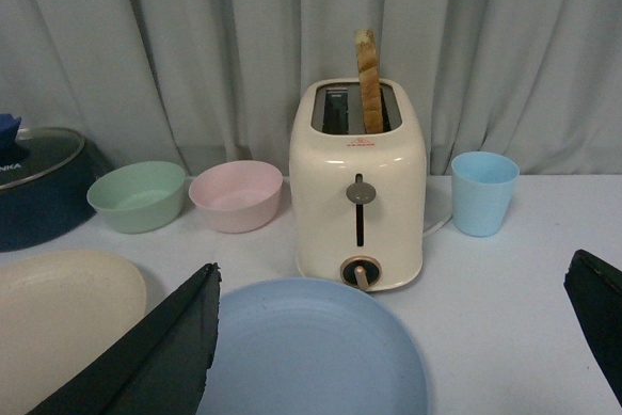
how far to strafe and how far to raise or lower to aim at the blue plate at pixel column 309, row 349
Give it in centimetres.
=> The move is 3.7 centimetres left and 25.4 centimetres down.
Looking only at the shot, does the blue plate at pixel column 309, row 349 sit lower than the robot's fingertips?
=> Yes.
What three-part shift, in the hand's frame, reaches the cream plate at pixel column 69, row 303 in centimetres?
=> 28.3 centimetres left, 25.9 centimetres down and 22.3 centimetres forward from the fingertips.
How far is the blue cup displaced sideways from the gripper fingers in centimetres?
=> Just about 14.2 centimetres right.
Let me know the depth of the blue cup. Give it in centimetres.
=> Estimated at 48.9 centimetres.
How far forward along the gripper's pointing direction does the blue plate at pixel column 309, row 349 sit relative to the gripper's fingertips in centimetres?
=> Something like 16.8 centimetres.
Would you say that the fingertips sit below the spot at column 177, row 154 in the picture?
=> Yes.
